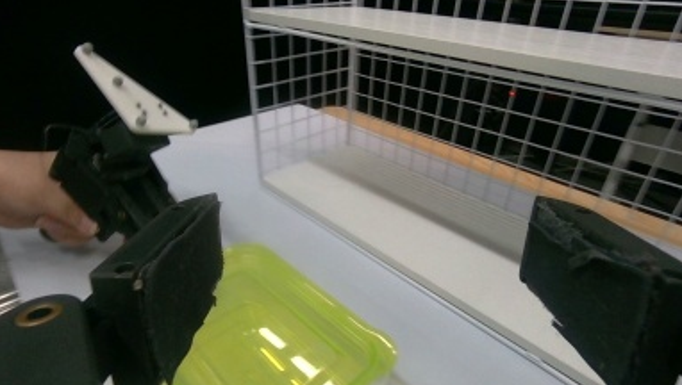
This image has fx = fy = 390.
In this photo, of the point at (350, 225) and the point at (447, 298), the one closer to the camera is the point at (447, 298).
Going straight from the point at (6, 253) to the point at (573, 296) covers 0.45 meters.
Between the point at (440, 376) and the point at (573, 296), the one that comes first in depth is the point at (573, 296).
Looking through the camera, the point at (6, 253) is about 0.35 meters away.
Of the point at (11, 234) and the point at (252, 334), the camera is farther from the point at (11, 234).
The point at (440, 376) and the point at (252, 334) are 0.14 meters apart.
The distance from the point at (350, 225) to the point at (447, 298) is 0.12 meters.
